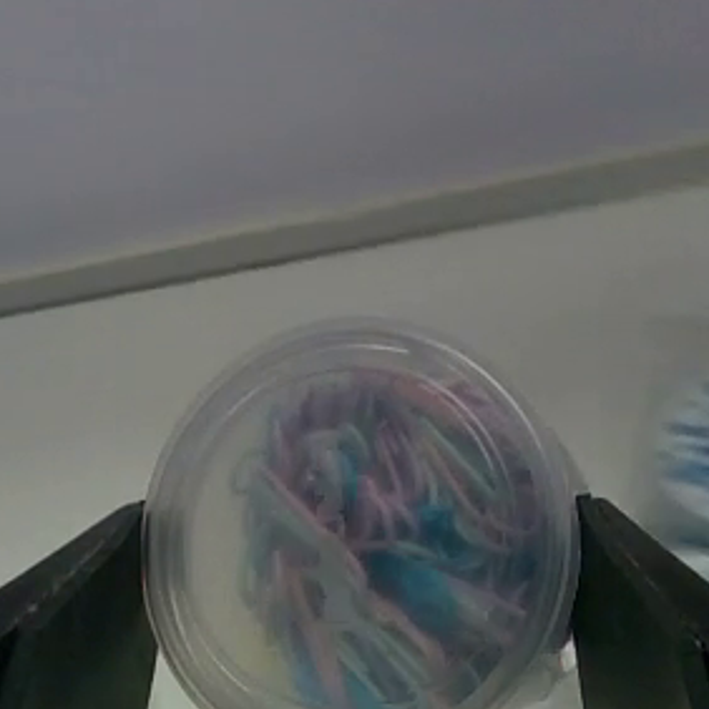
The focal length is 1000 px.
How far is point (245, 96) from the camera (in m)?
0.485
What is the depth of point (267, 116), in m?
0.497
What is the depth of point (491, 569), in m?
0.132
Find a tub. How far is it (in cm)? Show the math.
Position in the image: (355, 541)
Edges: (147, 545), (577, 545)
Size in the image = 577 - 147 = 430 px
True size ≈ 5.8 cm
Depth = focal length * true size / size in the image = 1000 * 5.8 / 430 = 13.5 cm
